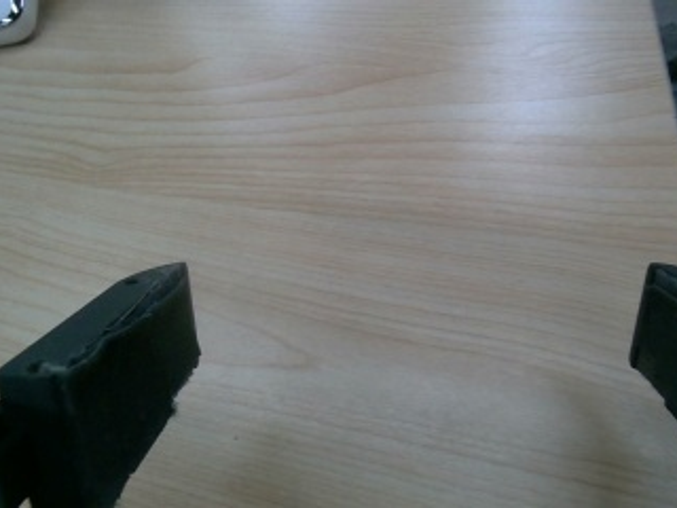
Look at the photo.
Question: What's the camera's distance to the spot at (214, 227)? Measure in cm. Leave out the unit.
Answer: 15.4

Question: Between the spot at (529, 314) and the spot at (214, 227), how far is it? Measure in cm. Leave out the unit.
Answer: 10.1

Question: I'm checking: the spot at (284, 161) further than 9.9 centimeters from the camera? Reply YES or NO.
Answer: YES

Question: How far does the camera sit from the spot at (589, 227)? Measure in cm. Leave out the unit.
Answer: 13.2

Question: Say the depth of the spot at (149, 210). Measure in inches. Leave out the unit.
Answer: 6.4

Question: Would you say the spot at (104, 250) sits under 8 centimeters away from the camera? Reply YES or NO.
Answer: NO

